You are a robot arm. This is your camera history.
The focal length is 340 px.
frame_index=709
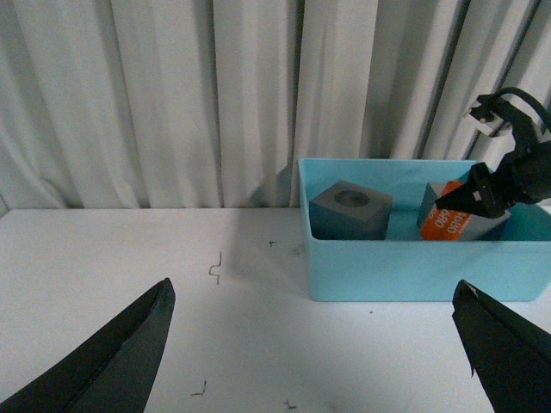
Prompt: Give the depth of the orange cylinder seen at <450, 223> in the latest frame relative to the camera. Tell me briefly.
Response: Maybe 456 millimetres.

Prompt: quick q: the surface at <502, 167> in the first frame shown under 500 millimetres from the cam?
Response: Yes

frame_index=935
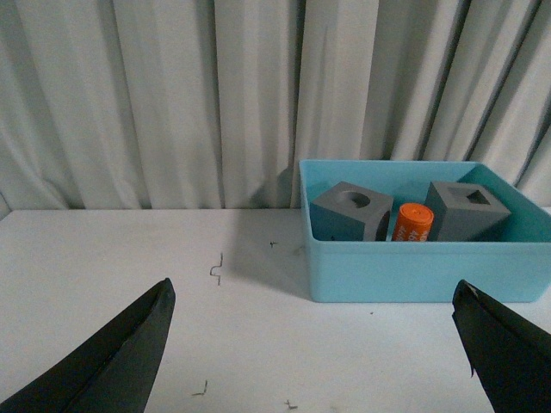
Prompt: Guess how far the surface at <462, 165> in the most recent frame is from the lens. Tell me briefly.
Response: I'd say 574 millimetres.

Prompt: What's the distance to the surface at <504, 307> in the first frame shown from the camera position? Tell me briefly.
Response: Close to 86 millimetres.

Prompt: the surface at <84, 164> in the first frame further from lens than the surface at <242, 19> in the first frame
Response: Yes

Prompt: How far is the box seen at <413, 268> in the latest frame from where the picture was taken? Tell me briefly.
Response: Roughly 405 millimetres from the viewpoint.

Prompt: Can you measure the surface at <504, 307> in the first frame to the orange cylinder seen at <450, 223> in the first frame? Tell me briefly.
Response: Looks like 410 millimetres.

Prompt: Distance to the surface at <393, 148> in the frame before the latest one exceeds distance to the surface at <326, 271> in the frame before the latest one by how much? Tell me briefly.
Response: About 168 millimetres.

